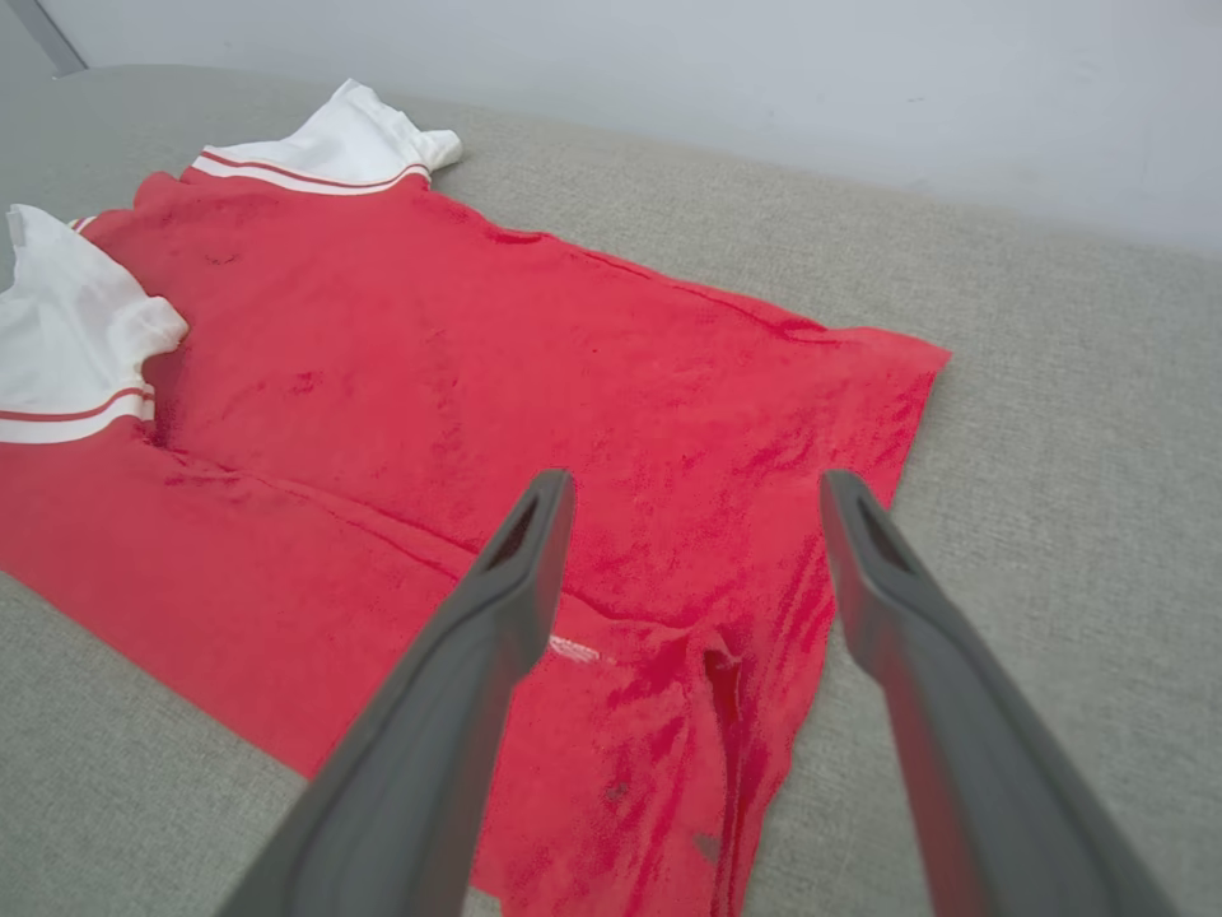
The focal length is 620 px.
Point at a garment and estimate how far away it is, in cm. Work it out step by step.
Pixel: (449, 382)
Endpoints: (253, 744), (491, 223)
Size in pixels = sqrt((491 - 253)**2 + (744 - 223)**2) = 573 px
True size ~ 24.9 cm
Depth = focal length * true size / size in pixels = 620 * 24.9 / 573 = 26.9 cm
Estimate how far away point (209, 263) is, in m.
0.32
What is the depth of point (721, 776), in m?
0.18
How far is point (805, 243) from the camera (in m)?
0.32
